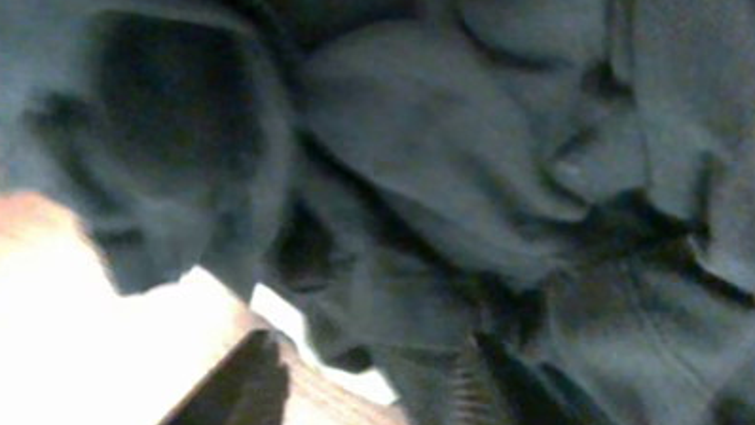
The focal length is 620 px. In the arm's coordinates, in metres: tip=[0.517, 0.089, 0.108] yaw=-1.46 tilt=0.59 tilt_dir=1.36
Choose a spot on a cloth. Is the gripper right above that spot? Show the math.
Cloth: at (577, 122)
Going straight down, the gripper lands at: (540, 200)
Offset right in the image ≈ 0.008 m
Offset up in the image ≈ 0.022 m
Image right, in the arm's axes = (cos(yaw), sin(yaw)) = (cos(-1.46), sin(-1.46)) = (0.111, -0.994)
Image up, in the arm's axes = (-sin(yaw), cos(yaw)) = (0.994, 0.111)
Move = offset right × image right + offset up × image up = 0.008 × (0.111, -0.994) + 0.022 × (0.994, 0.111) = (0.023, -0.006) m
Target = tip + move = (0.517, 0.089) + (0.023, -0.006) = (0.540, 0.083) m
Length of the move = √(0.023² + (-0.006)²) = 0.024 m
Lined up (within 0.02 m)? 0.024 ≥ 0.02, so no
